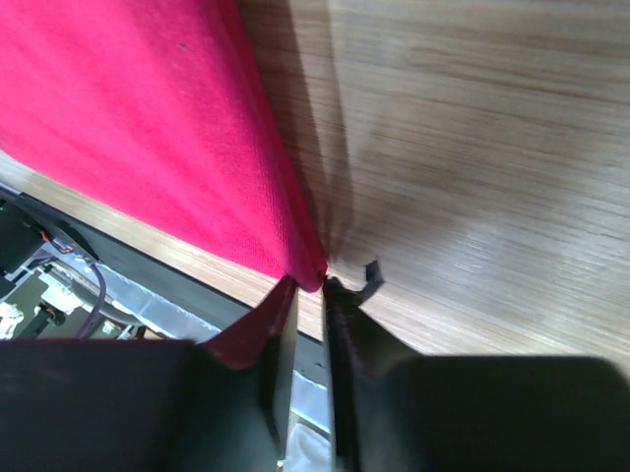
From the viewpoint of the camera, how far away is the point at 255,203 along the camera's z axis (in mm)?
118

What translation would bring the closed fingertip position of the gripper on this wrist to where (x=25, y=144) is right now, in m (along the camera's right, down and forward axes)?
(-0.147, -0.065, 0.046)

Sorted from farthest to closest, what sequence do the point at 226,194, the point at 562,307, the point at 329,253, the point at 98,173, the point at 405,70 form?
1. the point at 98,173
2. the point at 329,253
3. the point at 226,194
4. the point at 562,307
5. the point at 405,70

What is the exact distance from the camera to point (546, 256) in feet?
0.295

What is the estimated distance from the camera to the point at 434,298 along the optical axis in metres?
0.133

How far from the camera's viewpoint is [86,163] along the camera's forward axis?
174mm

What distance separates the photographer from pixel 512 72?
6.2cm

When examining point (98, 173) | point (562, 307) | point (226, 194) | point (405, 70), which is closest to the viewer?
point (405, 70)

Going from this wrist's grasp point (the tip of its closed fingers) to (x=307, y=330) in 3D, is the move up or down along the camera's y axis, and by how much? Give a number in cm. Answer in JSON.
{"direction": "down", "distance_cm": 4.4}

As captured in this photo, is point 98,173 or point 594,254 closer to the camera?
point 594,254

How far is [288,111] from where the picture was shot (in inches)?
3.79

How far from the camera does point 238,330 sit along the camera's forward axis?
88mm

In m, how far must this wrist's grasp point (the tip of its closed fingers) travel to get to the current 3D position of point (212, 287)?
0.166

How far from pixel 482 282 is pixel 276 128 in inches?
2.86

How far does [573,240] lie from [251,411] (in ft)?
0.243

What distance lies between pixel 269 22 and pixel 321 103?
0.066ft

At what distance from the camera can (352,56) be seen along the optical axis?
74 mm

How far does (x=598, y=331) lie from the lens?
0.102 metres

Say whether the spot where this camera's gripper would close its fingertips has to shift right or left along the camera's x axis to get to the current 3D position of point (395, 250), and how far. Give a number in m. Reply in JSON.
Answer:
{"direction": "right", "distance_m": 0.028}

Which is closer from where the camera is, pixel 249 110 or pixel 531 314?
pixel 249 110

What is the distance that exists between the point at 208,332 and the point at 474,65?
442 millimetres

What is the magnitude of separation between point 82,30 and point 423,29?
0.085 metres

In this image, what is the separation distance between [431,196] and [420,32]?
40mm

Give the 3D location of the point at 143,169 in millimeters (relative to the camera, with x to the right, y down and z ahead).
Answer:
(-66, -25, 145)

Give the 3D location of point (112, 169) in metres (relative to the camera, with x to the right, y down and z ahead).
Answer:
(-0.087, -0.028, 0.163)

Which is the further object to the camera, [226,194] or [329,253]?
[329,253]

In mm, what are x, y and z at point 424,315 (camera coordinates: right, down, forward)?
(41, 30, 146)
